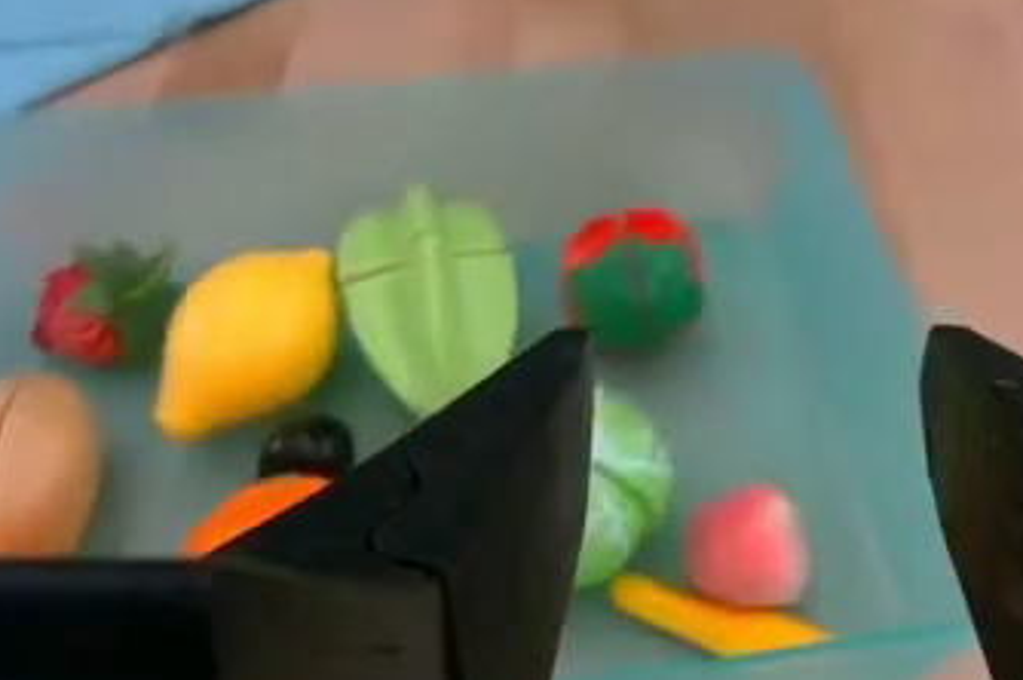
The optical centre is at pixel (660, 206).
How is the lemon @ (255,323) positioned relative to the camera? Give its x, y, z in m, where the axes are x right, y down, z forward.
[-0.110, 0.031, 0.267]
